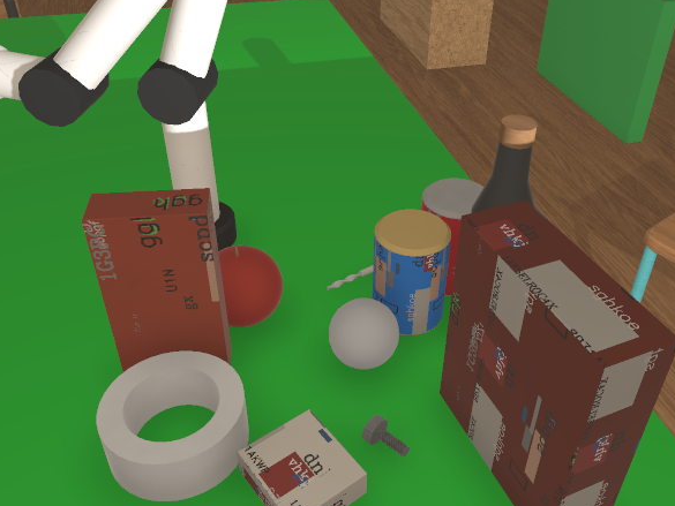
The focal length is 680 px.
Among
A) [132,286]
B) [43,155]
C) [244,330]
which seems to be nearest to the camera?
[132,286]

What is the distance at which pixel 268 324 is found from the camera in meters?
0.708

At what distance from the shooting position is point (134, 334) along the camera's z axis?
609 mm

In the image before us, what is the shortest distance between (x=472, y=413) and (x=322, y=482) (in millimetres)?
138

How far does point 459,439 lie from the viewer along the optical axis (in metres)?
0.593

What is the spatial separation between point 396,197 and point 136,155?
376 millimetres

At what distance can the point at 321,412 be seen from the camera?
61.9cm

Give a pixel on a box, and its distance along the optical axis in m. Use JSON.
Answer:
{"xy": [301, 474], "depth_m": 0.538}

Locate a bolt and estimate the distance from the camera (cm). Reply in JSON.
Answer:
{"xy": [380, 433], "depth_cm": 58.0}

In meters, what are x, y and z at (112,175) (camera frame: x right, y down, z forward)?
(-0.301, -0.104, 0.938)

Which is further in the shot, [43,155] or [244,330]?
[43,155]

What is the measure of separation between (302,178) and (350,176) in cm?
6.4

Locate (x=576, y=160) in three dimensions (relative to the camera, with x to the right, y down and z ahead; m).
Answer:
(0.939, -0.363, 2.626)

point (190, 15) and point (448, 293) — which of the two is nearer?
point (190, 15)

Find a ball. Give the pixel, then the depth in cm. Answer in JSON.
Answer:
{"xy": [364, 333], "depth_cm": 61.6}

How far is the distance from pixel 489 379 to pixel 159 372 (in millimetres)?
277

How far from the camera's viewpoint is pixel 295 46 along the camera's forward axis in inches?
51.59

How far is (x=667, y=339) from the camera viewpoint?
0.404 meters

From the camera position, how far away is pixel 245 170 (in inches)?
37.37

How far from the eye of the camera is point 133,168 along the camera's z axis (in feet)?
3.123
